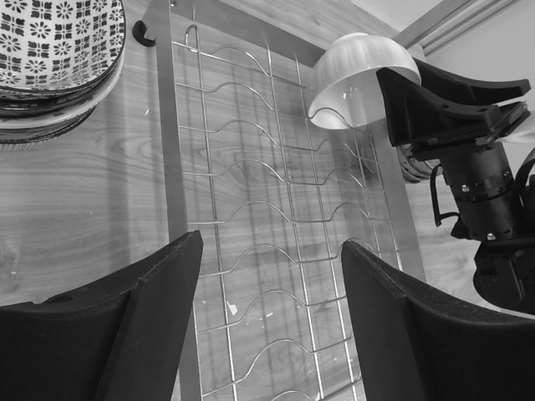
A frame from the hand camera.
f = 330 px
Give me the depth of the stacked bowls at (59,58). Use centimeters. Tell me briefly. Roughly 18.0cm.
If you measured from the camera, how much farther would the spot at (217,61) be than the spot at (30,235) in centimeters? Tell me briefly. Around 14.5cm deeper.
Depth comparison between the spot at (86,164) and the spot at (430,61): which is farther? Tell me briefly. It would be the spot at (430,61).
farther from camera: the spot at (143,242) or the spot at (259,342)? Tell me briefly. The spot at (259,342) is deeper.
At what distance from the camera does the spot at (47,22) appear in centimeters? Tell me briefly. Estimated at 18.3cm.
